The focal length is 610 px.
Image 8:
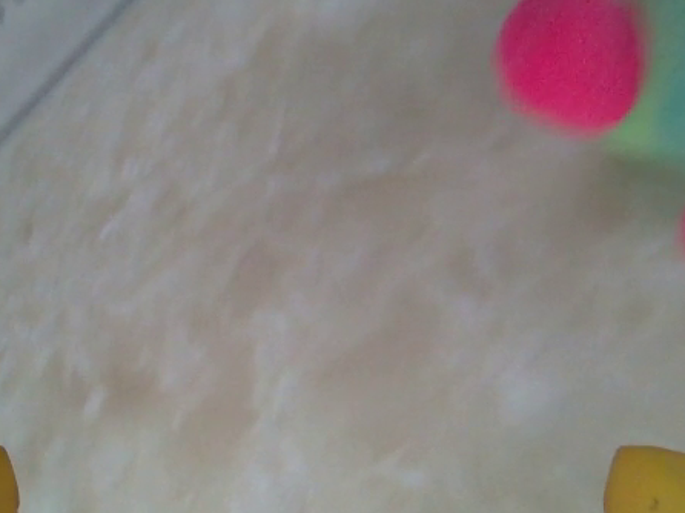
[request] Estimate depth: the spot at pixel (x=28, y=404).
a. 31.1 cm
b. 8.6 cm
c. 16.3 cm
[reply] a.
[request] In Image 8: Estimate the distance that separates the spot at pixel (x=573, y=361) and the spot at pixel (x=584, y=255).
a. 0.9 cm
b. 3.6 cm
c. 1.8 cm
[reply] b.
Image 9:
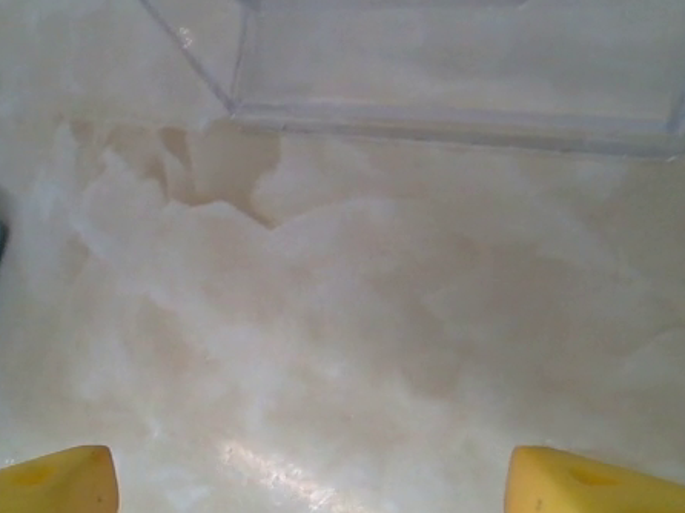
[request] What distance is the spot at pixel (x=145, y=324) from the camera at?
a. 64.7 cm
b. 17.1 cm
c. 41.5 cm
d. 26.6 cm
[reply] b.
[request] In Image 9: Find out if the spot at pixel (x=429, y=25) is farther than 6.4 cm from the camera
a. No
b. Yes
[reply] b.
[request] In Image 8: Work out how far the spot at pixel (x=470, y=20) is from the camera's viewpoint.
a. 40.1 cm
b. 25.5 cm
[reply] b.
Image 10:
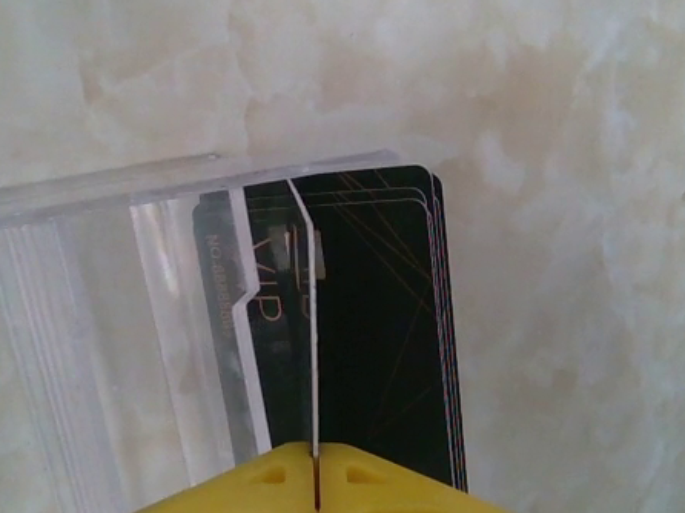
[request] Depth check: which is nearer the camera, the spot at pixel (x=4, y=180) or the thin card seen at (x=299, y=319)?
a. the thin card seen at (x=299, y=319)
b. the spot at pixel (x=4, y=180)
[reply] a.
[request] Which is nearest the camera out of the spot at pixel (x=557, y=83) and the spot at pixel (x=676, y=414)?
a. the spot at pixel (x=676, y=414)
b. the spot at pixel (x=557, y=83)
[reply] b.
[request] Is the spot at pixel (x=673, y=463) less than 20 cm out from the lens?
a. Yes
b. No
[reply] b.
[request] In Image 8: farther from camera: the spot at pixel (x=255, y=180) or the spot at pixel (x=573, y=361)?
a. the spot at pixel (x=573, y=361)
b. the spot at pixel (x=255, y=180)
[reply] b.
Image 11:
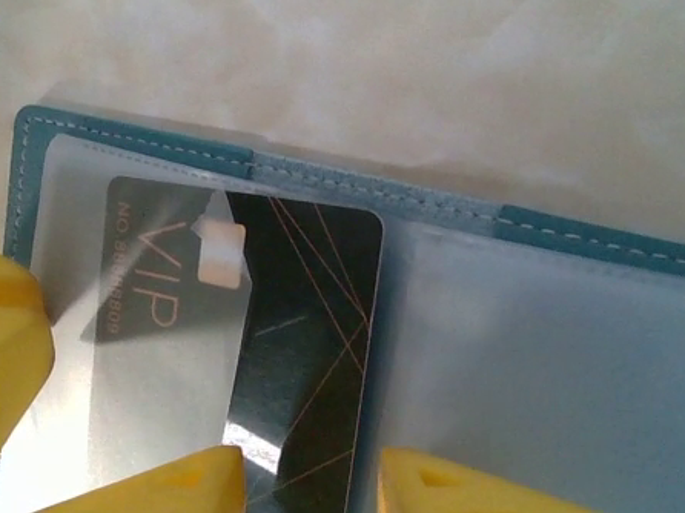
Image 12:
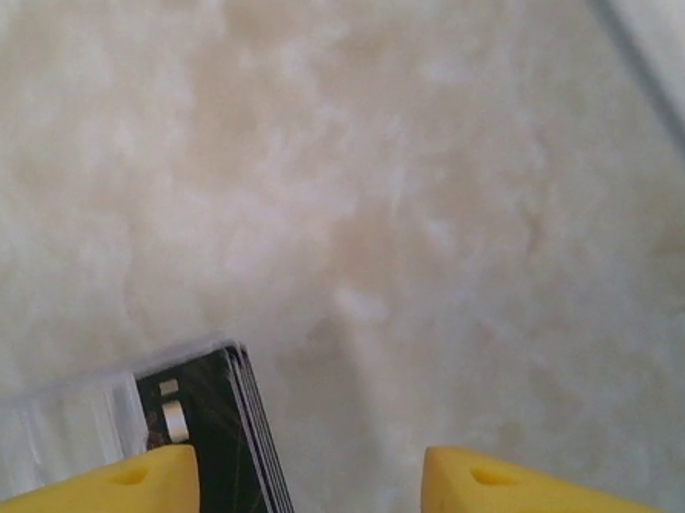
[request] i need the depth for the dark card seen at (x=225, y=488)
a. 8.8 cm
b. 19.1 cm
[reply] b.
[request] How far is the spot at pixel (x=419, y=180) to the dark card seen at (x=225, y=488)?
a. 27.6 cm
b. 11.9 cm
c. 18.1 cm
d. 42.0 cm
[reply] c.
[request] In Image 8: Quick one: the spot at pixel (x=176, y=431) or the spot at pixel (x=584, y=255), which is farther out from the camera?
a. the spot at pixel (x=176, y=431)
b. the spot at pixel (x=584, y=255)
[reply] a.
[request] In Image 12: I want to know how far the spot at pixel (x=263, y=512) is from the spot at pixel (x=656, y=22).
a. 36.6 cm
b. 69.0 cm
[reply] a.
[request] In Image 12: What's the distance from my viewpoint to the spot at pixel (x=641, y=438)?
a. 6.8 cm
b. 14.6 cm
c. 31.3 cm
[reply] c.
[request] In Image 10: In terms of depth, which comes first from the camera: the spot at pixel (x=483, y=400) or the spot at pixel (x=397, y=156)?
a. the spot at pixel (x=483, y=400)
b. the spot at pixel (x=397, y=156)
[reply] b.
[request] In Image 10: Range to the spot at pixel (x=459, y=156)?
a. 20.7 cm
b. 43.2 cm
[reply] a.
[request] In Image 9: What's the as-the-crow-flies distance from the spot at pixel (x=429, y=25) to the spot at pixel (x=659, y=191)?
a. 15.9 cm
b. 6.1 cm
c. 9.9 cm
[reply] b.
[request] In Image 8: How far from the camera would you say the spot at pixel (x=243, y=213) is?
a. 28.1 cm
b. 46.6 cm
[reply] a.
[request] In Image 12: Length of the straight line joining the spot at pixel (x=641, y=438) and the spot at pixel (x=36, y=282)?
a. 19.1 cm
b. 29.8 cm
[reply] b.
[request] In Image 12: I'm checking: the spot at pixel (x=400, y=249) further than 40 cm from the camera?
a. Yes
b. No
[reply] b.
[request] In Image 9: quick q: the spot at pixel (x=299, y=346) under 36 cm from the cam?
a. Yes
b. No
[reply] a.
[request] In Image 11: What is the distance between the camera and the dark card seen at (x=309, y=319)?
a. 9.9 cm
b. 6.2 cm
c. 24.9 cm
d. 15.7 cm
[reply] a.
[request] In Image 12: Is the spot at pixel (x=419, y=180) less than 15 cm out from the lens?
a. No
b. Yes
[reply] a.
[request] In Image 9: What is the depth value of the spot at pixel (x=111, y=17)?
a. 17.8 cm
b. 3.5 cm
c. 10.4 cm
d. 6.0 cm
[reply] a.
